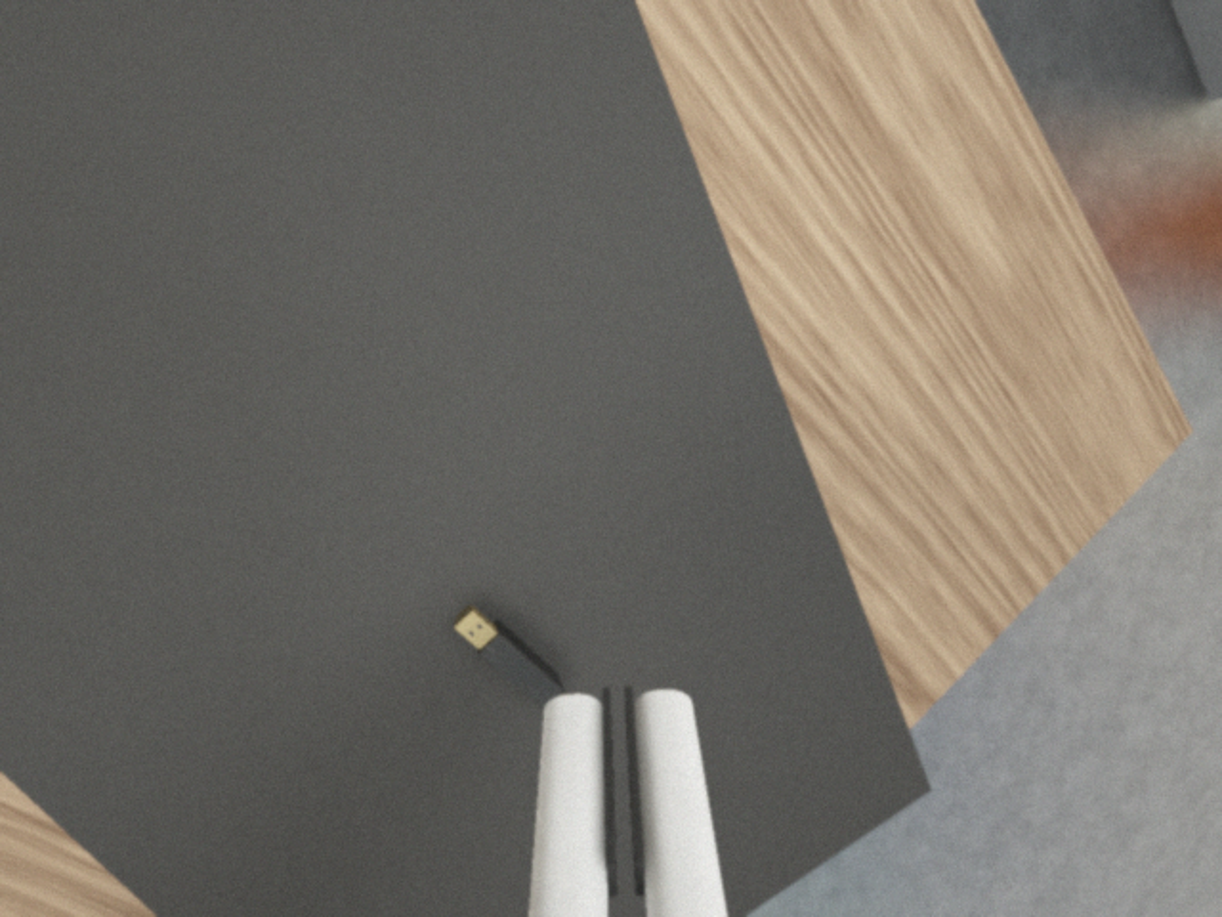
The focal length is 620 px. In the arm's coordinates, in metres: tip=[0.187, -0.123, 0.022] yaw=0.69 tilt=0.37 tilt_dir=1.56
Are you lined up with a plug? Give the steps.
Plug: pixel (510, 656)
Spot straight below the gripper: (553, 557)
Gap right in the image ≈ -0.019 m
Gap up in the image ≈ -0.027 m
Image right, in the arm's axes = (cos(yaw), sin(yaw)) = (cos(0.69), sin(0.69)) = (0.771, 0.637)
Image up, in the arm's axes = (-sin(yaw), cos(yaw)) = (-0.637, 0.771)
Move = gap right × image right + gap up × image up = -0.019 × (0.771, 0.637) + (-0.027) × (-0.637, 0.771) = (0.003, -0.033) m
Goal = tip + move = (0.187, -0.123) + (0.003, -0.033) = (0.190, -0.156) m
Length of the move = √(0.003² + (-0.033)²) = 0.033 m
Lined up (within 0.02 m)? 0.033 ≥ 0.02, so no
